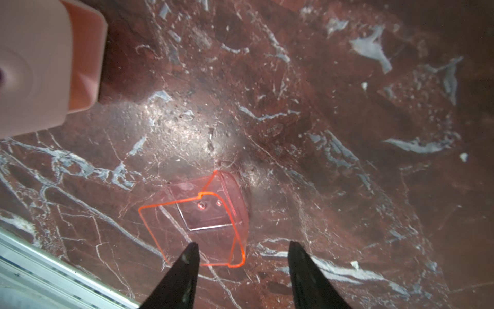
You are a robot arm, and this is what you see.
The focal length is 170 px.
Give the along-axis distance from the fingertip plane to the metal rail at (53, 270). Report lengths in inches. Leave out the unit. 2.2
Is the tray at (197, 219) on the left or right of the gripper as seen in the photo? left
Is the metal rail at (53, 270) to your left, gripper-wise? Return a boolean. True
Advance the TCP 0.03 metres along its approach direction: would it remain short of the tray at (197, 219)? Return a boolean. True
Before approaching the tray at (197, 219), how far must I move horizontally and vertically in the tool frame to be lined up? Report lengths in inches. 1.5 left / 1.0 down
